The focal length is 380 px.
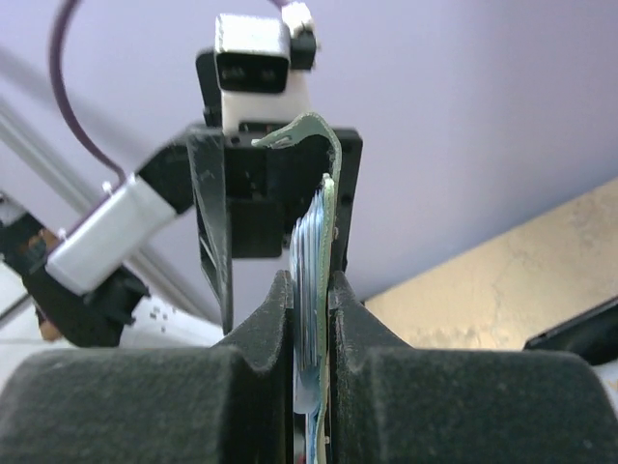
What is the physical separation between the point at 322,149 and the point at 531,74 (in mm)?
513

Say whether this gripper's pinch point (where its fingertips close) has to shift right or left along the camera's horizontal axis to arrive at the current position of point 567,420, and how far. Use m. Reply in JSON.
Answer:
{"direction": "right", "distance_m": 0.021}

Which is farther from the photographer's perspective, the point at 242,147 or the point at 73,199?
the point at 73,199

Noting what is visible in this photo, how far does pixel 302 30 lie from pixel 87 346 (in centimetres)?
41.9

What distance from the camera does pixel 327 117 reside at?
0.63 metres

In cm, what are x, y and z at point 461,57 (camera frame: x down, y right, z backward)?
(-27.6, 22.4, -57.9)

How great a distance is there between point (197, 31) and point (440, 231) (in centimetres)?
54.1

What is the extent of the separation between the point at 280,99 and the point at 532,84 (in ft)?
1.73

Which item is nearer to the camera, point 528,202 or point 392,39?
point 392,39

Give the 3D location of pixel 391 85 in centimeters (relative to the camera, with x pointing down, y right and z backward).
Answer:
(-24.1, 12.1, -60.2)

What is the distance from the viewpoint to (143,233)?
0.38 meters

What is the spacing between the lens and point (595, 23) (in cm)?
55.1

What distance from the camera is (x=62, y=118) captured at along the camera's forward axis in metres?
0.65

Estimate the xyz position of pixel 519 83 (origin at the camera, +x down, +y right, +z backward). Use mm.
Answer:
(-243, 324, -594)

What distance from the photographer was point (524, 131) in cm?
63.0

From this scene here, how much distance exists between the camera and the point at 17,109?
639mm

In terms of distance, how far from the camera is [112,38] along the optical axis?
578 mm

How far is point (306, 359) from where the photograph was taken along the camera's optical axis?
130mm

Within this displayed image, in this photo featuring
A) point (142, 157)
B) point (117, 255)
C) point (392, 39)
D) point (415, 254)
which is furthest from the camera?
point (415, 254)

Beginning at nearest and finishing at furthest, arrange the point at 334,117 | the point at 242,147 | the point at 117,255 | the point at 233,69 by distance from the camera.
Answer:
the point at 233,69
the point at 242,147
the point at 117,255
the point at 334,117

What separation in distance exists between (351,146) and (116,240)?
0.28 metres

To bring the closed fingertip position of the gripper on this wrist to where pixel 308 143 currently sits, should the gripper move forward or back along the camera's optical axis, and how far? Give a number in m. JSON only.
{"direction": "forward", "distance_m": 0.098}

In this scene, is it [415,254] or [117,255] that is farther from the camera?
[415,254]

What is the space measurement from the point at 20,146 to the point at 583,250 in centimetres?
92.0

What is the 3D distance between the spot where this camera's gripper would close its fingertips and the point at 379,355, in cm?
11.0

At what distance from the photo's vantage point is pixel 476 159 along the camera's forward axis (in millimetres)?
656

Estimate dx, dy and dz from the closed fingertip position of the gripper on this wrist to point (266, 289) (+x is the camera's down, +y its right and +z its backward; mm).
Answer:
(96, -105, -663)
